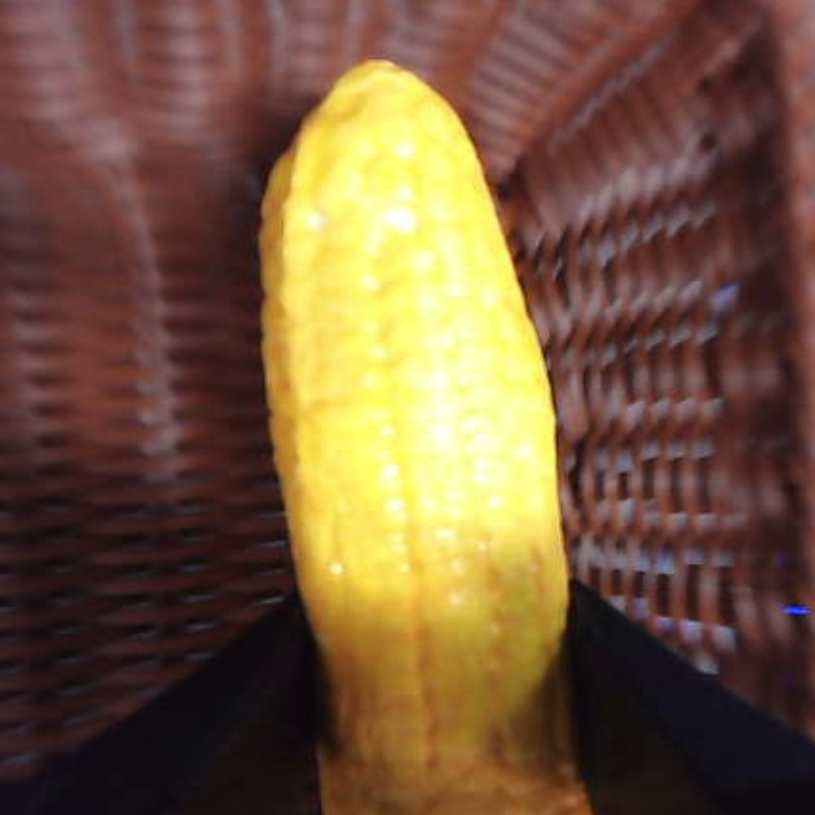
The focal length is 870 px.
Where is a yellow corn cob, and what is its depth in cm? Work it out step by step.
Position in the image: (412, 473)
Edge pixels: (284, 502), (557, 468)
Size in pixels = sqrt((557 - 284)**2 + (502 - 468)**2) = 275 px
Physical size ~ 3.7 cm
Distance from the camera = focal length * physical size / size in pixels = 870 * 3.7 / 275 = 11.7 cm
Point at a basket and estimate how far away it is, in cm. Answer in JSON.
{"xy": [48, 398], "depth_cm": 17.0}
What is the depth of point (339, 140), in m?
0.112
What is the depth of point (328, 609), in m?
0.111
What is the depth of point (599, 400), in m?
0.206
